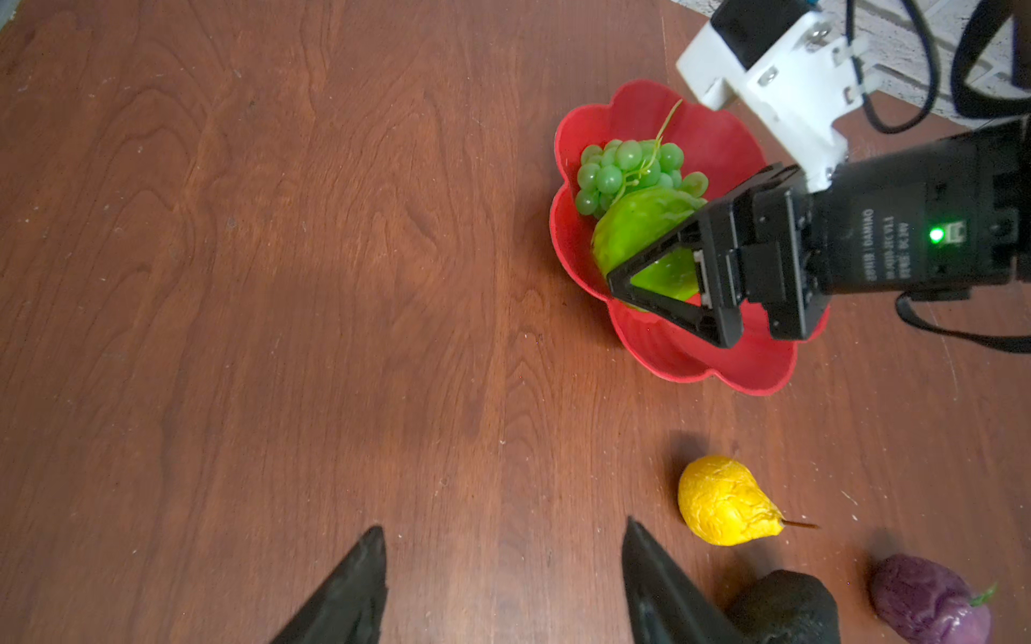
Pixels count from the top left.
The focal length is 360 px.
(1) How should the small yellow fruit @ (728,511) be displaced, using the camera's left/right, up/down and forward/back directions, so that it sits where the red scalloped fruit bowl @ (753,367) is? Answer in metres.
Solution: Right by 0.042 meters, up by 0.081 meters, forward by 0.039 meters.
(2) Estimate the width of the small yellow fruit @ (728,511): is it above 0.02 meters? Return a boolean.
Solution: True
